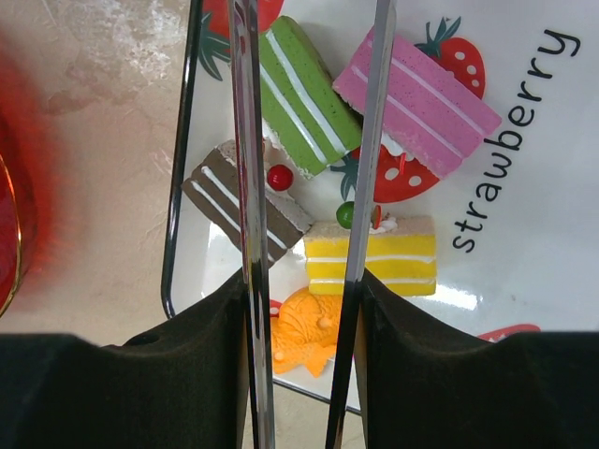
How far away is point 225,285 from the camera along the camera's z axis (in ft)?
0.38

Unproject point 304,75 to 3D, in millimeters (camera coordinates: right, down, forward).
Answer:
(0, -66, 157)

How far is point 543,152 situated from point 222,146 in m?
0.15

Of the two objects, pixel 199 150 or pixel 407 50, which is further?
pixel 199 150

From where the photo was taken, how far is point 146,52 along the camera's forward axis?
0.20 metres

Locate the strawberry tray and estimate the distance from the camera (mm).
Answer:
[524,235], 186 mm

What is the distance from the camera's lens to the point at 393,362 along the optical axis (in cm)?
6.8

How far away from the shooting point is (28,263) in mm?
238

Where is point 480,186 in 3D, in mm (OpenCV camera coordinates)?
(87, -21, 183)

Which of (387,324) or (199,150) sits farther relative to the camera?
(199,150)

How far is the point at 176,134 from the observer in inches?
7.77

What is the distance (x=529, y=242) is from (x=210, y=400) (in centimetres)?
17.9

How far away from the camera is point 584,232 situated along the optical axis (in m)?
0.18

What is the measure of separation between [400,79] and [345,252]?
8.1 cm

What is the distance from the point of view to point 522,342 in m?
0.03

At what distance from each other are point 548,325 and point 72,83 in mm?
307

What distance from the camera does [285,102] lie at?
0.16m

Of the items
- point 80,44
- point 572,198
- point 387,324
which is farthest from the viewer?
point 80,44
